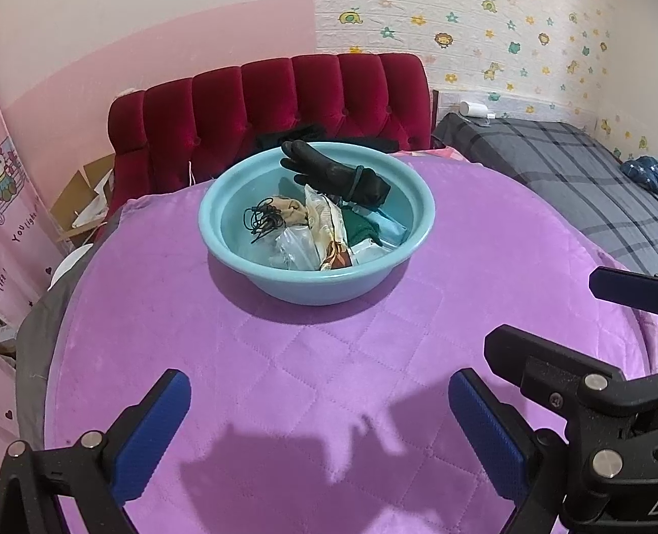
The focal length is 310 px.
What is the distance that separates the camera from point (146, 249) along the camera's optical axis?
1.371 ft

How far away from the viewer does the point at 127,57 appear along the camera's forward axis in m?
0.80

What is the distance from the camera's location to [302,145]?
37.3 centimetres

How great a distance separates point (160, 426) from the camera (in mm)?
82

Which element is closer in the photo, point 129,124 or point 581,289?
point 581,289

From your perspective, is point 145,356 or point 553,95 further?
point 553,95

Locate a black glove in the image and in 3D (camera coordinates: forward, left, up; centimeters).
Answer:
(338, 174), at (38.2, -1.2, 11.7)

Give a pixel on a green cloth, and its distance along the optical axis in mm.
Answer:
(361, 231), 367 mm

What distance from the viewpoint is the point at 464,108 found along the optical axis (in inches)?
48.07

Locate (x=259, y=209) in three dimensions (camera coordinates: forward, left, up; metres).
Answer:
(0.345, 0.078, 0.066)

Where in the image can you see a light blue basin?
(267,282)

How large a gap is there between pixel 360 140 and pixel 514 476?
1.13 m

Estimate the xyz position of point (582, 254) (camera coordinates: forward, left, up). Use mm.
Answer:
(387, -415, 27)

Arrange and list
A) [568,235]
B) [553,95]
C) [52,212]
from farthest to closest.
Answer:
1. [553,95]
2. [52,212]
3. [568,235]

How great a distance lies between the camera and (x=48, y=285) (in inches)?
38.26

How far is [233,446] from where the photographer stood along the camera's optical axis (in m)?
0.24

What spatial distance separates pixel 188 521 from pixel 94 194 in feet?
4.62

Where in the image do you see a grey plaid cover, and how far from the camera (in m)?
(566, 175), 1.010 m

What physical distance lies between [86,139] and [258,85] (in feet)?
2.56

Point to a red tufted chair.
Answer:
[272, 104]

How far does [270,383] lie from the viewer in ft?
0.95

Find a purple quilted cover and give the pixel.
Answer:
(302, 388)

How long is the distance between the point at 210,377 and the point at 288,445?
0.351ft
